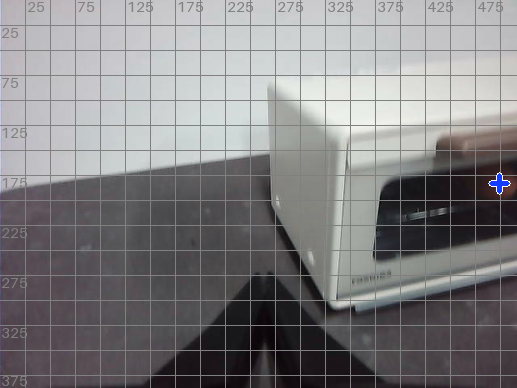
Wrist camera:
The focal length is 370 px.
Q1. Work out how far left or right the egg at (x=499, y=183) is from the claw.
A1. 8.2 in to the right

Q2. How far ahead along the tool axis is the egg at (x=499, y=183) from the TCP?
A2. approximately 8.1 in

